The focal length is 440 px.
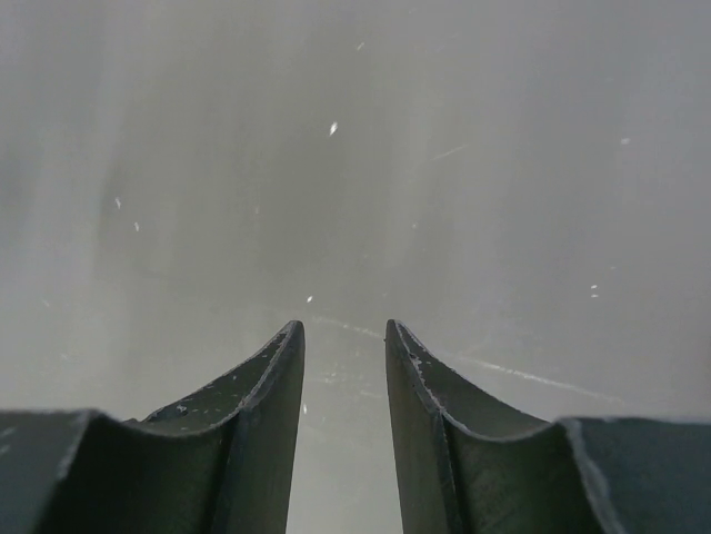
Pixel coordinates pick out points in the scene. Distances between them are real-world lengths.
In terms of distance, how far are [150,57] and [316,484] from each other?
30.1cm

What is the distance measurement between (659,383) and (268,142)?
273mm

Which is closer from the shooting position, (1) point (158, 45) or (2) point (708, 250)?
(2) point (708, 250)

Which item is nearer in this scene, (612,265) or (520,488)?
(520,488)

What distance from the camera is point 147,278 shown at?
294 mm

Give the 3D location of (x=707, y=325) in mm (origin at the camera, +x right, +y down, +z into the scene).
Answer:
(197, 31, 240)

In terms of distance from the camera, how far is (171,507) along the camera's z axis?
4.6 cm

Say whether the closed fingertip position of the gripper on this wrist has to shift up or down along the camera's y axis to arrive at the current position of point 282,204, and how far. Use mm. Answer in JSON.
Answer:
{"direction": "up", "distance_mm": 62}

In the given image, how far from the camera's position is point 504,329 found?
25.9 centimetres

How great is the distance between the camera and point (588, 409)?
254mm

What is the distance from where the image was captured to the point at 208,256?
28.6 cm

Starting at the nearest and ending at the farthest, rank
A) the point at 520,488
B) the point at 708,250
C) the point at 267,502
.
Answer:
1. the point at 520,488
2. the point at 267,502
3. the point at 708,250

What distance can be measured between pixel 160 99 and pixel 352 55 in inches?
5.13

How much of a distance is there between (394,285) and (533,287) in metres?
0.08

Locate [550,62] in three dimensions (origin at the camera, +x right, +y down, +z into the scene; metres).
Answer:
(0.111, -0.118, 0.245)

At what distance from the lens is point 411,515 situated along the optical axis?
0.292 ft

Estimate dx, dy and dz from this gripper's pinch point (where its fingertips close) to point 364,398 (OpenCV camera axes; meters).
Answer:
(0.010, 0.061, 0.126)

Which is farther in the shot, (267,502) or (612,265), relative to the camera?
(612,265)

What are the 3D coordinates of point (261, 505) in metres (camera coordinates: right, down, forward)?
(-0.016, 0.041, 0.075)

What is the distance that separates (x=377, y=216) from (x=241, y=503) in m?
0.22

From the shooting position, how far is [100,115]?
0.29m

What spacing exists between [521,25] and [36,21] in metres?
0.32

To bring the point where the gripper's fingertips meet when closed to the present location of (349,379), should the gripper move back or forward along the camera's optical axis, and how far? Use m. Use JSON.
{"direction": "forward", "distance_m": 0.127}

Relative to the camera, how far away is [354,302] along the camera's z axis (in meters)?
0.27

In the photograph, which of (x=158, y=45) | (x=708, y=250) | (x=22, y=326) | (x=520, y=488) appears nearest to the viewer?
(x=520, y=488)

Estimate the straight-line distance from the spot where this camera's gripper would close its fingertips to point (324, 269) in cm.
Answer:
12.8

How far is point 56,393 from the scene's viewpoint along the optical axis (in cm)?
31.0
